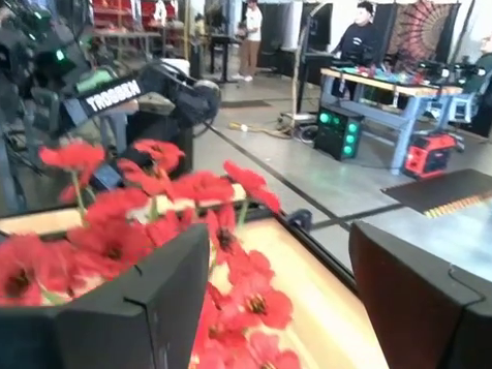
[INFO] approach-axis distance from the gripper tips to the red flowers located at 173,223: 0.054m
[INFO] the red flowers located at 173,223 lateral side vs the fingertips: Left
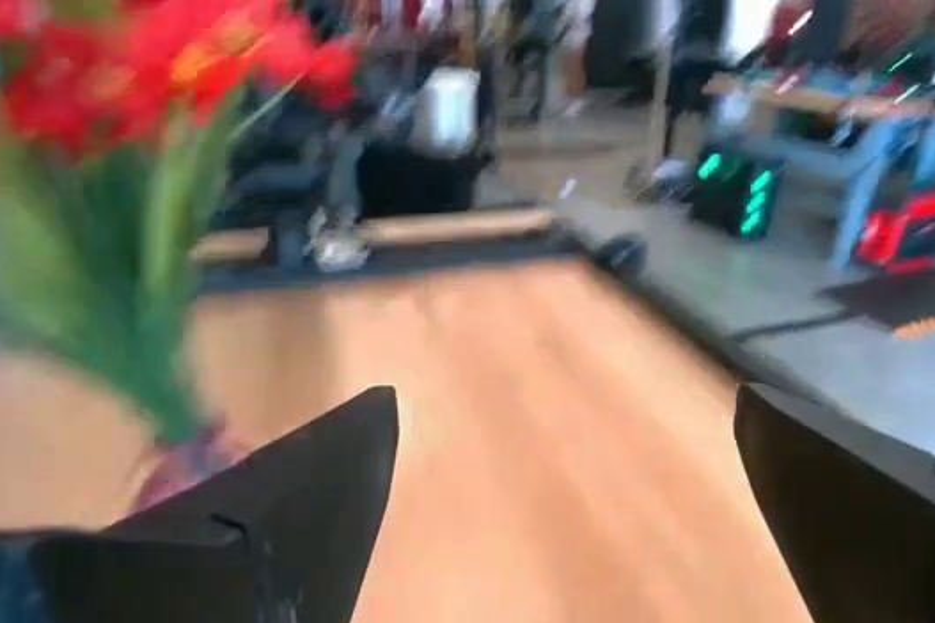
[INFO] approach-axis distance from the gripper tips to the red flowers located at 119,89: 0.072m
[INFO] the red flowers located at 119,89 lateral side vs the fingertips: Left
